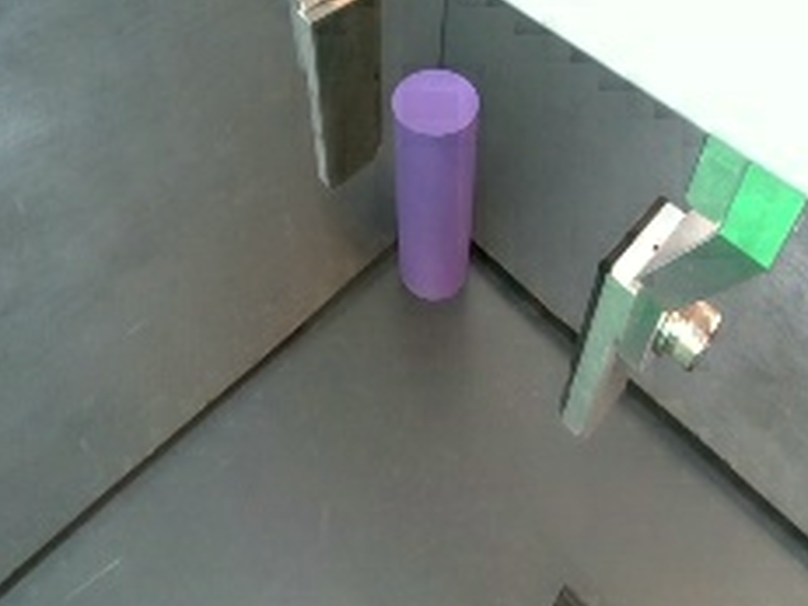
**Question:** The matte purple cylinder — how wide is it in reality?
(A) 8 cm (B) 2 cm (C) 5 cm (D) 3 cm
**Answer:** C

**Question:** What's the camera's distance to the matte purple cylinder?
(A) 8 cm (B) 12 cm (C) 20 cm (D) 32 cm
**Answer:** D

